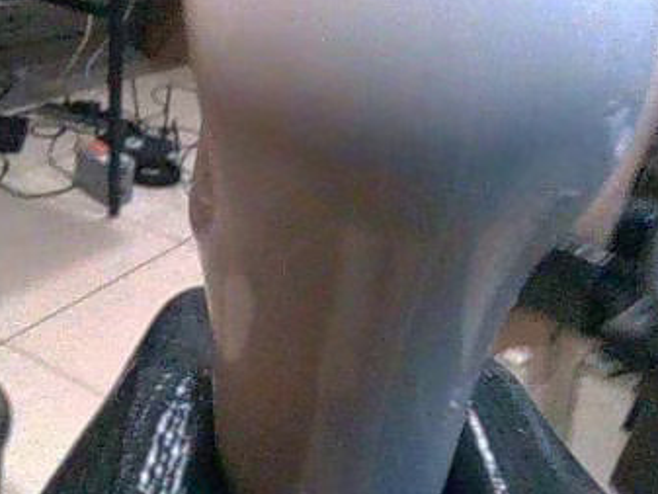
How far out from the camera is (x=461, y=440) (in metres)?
0.069

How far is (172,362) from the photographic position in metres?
0.069

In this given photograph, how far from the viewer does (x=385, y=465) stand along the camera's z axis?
0.058 meters

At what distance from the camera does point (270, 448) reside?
0.059 meters

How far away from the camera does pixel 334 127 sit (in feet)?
0.192

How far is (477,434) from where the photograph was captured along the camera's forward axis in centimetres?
6.9

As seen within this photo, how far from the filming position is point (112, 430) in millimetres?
64

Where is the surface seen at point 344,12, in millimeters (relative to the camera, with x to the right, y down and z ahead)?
(1, -16, 57)

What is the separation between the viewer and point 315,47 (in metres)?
0.058

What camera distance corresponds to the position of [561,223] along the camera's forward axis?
0.067 m

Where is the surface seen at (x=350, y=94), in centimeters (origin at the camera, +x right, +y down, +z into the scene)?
(0.1, -1.1, 5.8)
